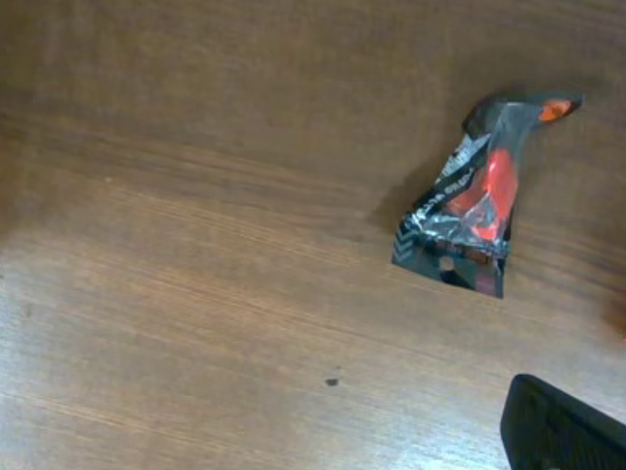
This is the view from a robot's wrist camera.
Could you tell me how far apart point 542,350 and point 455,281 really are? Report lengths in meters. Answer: 0.085 m
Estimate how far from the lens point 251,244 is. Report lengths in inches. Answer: 14.2 in
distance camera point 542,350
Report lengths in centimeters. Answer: 38.6 cm
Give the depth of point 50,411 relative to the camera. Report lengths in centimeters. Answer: 36.4 cm
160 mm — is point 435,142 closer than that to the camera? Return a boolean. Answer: false
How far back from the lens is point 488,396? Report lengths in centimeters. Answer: 38.7 cm
